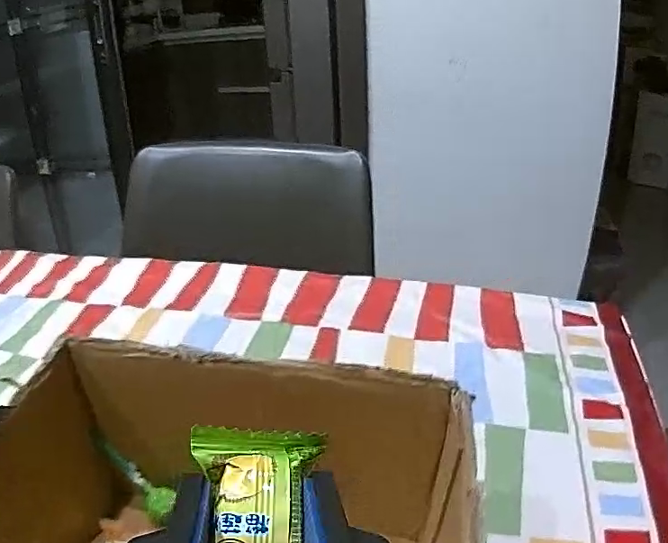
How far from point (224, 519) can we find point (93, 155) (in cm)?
180.6

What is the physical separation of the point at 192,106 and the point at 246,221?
2.944 meters

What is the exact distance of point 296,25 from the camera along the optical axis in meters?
1.452

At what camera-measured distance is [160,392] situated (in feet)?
1.003

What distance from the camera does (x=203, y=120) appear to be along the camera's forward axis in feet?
11.371

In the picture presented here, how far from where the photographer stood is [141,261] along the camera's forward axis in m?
0.697

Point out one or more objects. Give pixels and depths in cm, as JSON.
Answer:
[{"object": "small bright green packet", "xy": [255, 521], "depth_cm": 10.4}]

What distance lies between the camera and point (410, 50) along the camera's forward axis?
1225mm

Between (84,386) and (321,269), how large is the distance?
0.472m

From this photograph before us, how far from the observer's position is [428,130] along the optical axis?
131.4cm

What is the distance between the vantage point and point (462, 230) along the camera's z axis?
56.25 inches

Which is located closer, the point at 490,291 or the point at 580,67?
the point at 490,291

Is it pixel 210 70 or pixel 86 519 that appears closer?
pixel 86 519

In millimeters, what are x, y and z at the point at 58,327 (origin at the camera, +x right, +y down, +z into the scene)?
(-310, 58, 572)

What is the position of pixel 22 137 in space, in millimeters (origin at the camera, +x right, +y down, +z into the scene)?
(-1053, -497, 1670)

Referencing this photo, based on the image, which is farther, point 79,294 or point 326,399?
point 79,294

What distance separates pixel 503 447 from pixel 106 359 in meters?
0.314

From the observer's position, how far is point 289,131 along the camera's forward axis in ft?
5.459
